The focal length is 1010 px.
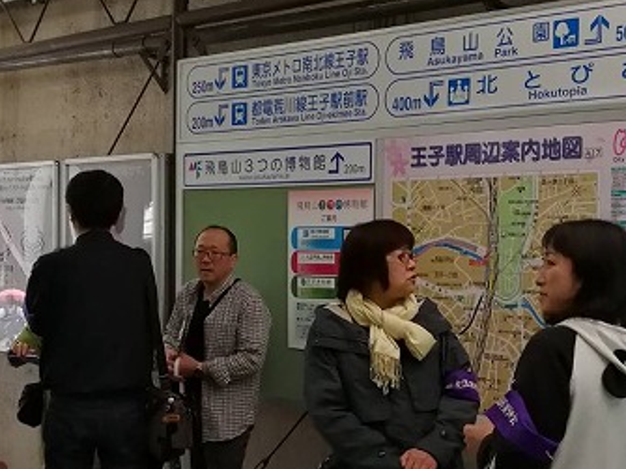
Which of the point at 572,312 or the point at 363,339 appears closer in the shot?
the point at 572,312

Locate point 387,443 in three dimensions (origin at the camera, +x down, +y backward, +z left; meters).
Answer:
(0.56, -2.67, -0.20)

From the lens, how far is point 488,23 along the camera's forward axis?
150 inches

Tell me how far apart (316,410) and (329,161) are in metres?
1.79

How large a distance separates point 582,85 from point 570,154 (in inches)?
9.6

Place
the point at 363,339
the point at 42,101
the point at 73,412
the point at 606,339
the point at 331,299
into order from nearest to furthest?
the point at 606,339 → the point at 363,339 → the point at 73,412 → the point at 331,299 → the point at 42,101

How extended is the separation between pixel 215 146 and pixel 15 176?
1878 millimetres

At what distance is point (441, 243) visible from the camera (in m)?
3.95

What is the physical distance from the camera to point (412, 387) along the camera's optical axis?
2.74 m

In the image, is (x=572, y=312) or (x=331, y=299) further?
(x=331, y=299)

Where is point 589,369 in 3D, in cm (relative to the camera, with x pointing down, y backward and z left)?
(28, -206, -57)

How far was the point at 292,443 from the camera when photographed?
499 centimetres

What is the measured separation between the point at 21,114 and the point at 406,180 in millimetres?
3544

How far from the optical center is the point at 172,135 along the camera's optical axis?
5.52 metres

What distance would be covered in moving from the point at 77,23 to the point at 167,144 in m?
1.19

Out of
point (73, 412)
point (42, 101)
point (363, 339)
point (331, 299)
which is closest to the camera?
point (363, 339)

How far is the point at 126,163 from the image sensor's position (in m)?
5.49

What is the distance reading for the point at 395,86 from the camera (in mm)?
4086

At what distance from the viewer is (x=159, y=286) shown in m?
5.33

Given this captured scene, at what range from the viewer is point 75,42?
5.88m

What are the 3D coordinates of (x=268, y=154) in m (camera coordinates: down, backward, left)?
(-0.36, -4.57, 0.20)

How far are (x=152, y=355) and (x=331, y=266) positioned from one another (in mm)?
935
